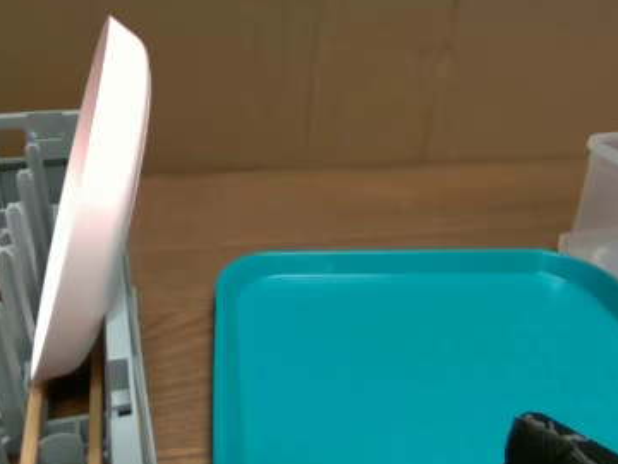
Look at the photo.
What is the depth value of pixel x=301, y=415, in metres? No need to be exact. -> Maybe 0.32 metres.
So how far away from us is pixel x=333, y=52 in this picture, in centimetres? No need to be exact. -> Pixel x=333, y=52 sits about 58 centimetres away.
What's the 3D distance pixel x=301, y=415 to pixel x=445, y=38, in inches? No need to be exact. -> About 17 inches apart.
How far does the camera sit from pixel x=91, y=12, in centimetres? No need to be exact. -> Looks like 50 centimetres.
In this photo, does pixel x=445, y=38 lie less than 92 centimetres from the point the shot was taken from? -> Yep
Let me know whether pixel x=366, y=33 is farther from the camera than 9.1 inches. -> Yep
